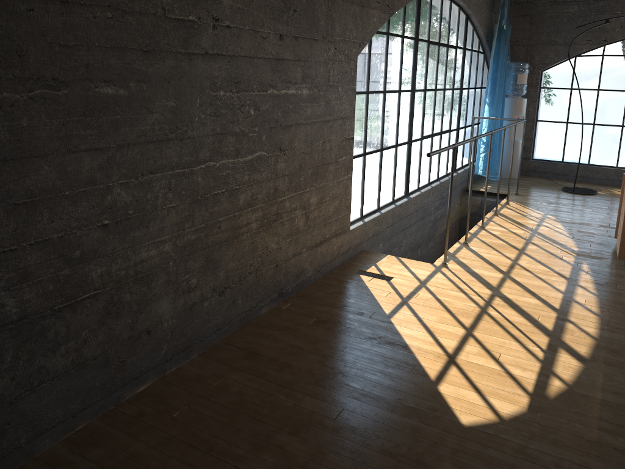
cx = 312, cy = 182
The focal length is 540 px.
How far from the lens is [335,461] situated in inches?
70.7

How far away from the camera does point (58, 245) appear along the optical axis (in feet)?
5.78

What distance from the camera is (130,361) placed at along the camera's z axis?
82.7 inches

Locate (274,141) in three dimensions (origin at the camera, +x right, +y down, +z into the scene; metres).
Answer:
(-0.19, -0.21, 2.78)

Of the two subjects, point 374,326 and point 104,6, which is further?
point 374,326

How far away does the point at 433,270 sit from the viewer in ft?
11.8

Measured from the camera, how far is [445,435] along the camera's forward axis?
1.95 m

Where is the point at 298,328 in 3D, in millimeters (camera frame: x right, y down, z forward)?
(-72, 741, 2722)

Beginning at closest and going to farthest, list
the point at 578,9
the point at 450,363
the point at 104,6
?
the point at 104,6 → the point at 450,363 → the point at 578,9

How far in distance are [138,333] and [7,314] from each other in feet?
1.88

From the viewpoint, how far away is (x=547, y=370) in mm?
2396

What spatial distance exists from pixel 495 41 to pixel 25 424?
6101 millimetres

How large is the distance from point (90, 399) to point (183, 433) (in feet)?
1.20

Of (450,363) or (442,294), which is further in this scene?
(442,294)

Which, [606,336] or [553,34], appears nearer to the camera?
[606,336]

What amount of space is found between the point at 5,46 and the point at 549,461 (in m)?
2.16

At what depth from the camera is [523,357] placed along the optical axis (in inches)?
98.6

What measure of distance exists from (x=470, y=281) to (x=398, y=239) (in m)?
1.21

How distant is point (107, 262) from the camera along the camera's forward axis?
194cm

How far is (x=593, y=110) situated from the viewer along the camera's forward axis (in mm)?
19937

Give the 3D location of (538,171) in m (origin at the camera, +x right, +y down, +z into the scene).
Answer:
(2.98, -0.14, 7.12)

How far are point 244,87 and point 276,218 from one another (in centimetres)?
75

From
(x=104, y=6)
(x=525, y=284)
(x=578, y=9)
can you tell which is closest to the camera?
(x=104, y=6)
